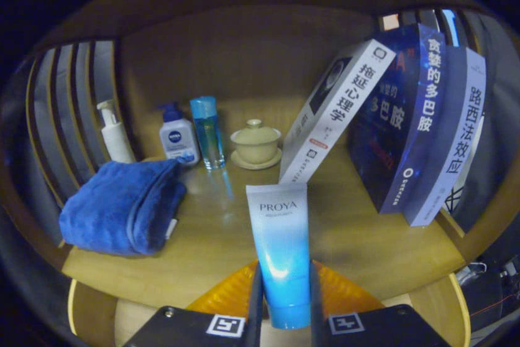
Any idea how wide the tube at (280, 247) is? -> It measures about 3.3 centimeters.
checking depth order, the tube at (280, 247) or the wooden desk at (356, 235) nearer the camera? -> The tube is closer.
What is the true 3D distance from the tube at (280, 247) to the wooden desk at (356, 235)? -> Somewhere around 12.5 centimeters.
